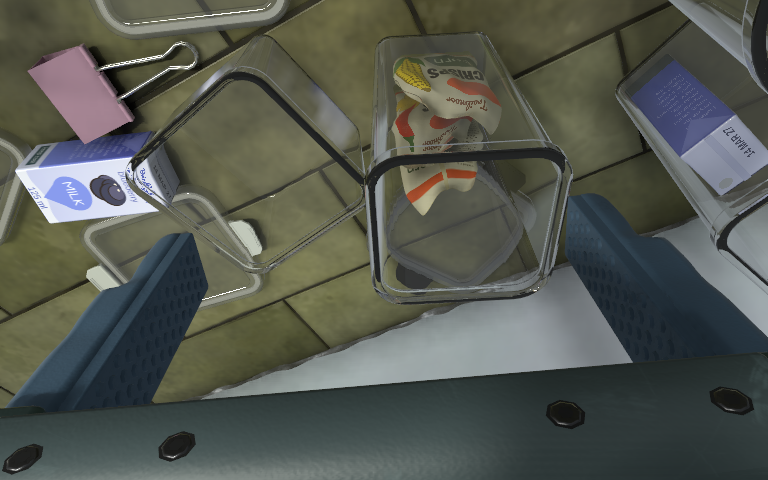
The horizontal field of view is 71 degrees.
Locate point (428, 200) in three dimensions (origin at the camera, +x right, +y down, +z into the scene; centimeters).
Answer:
(2.4, -2.1, 29.3)

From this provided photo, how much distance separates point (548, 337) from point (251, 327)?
0.864 feet

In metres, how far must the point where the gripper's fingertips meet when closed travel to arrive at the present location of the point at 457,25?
0.213

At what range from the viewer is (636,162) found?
0.394m

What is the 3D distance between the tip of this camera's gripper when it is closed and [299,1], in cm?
21.1

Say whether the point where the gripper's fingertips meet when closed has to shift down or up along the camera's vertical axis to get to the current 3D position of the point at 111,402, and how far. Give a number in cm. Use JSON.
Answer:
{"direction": "down", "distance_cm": 3.2}

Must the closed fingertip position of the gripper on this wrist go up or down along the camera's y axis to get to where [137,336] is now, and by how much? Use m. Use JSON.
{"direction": "down", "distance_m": 0.021}

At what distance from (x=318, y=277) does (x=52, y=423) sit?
384mm

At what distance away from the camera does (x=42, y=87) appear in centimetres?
31.9

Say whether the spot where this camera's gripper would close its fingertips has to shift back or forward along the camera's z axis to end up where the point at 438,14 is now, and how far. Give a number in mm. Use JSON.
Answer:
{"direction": "forward", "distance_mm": 158}

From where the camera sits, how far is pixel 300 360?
0.534 meters

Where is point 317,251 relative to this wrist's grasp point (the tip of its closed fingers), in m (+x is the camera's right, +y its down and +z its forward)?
(-0.054, 0.009, 0.277)

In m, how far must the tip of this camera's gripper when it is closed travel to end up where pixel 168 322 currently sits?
0.064

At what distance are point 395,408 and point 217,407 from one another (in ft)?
0.083

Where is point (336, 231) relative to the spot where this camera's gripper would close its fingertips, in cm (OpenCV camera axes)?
(-3.7, -0.8, 26.4)

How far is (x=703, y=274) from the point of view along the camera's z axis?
39.4 centimetres

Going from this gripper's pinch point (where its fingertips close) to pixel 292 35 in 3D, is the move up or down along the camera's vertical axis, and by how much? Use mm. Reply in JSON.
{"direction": "up", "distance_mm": 125}

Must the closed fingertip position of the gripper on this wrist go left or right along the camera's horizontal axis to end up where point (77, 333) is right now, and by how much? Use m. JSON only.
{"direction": "left", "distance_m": 0.067}

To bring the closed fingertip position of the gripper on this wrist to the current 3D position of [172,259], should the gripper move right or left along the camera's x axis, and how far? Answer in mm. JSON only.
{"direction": "left", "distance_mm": 57}

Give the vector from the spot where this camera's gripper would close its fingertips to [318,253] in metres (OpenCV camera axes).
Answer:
(-0.053, 0.010, 0.279)
